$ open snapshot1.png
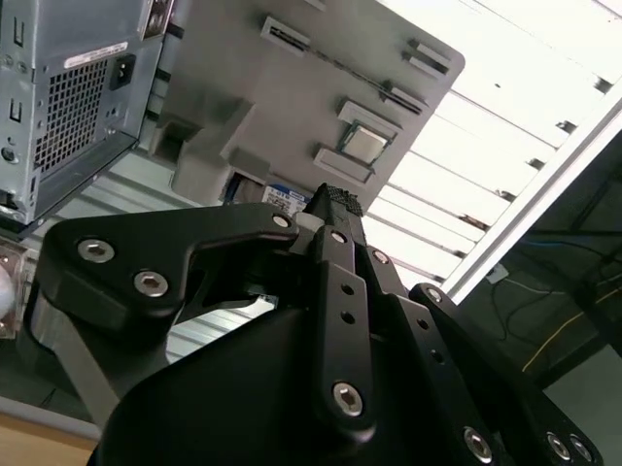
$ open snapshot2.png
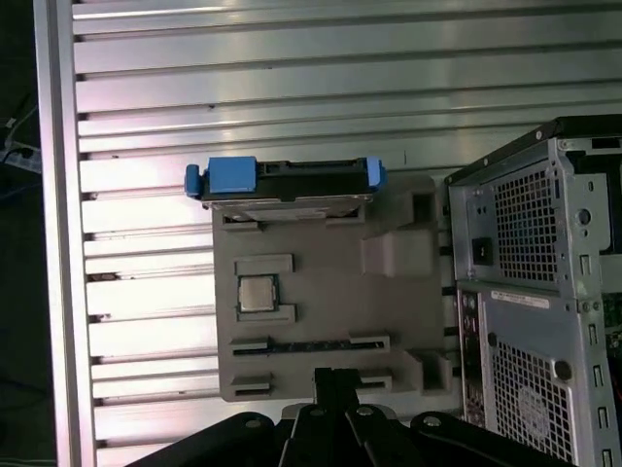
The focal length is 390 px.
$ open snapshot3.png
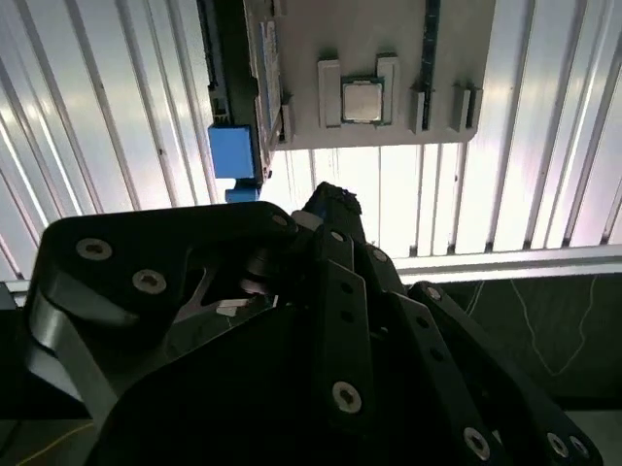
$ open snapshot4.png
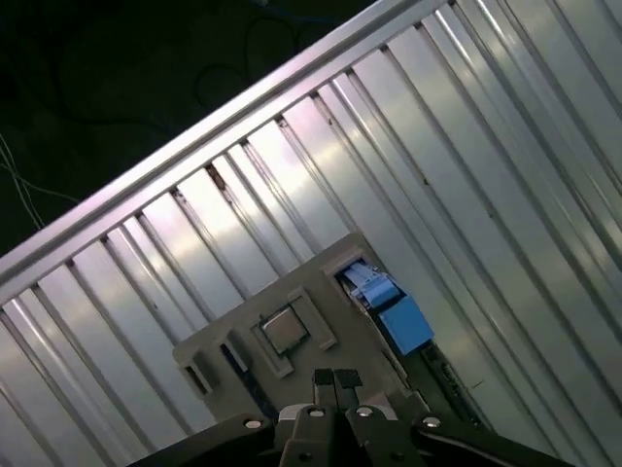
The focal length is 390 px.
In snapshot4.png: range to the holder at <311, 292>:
14.0 inches
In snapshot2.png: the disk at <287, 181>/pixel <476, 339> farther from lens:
pixel <476, 339>
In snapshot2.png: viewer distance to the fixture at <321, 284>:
14.5 inches
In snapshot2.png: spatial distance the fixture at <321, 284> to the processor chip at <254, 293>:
2.5 inches
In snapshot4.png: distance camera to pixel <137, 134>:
46.0 inches
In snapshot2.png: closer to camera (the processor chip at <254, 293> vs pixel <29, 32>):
the processor chip at <254, 293>
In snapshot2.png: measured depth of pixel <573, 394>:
8.5 inches
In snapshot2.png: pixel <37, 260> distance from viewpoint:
46.1 inches
